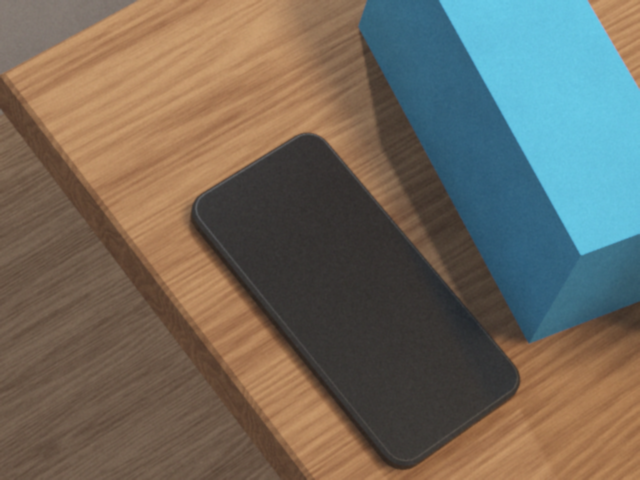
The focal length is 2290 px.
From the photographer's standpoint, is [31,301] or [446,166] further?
[31,301]

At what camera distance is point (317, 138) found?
3.305 ft

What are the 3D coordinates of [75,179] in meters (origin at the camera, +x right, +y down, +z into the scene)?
(-0.106, -0.026, 0.994)

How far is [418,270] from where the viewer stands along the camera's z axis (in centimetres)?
98.6

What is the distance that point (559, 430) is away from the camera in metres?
0.971

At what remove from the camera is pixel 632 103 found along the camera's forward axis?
0.949 metres

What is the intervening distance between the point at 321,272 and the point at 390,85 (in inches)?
4.17

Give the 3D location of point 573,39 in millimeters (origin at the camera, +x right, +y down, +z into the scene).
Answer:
(106, -84, 958)

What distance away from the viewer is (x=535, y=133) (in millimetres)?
934

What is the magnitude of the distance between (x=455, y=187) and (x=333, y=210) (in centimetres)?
5.6

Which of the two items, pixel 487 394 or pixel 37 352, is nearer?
pixel 487 394

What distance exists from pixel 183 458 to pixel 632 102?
0.882 metres

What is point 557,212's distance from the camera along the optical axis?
0.919 metres

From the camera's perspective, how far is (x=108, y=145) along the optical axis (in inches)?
39.30

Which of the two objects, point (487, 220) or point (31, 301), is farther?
point (31, 301)

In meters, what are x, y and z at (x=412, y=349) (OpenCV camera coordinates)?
(0.039, 0.046, 0.968)

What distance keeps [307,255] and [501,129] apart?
0.337ft

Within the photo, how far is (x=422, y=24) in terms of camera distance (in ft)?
3.216

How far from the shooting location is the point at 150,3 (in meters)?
1.035

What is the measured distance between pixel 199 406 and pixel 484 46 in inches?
34.71

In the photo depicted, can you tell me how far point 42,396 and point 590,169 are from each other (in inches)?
36.01
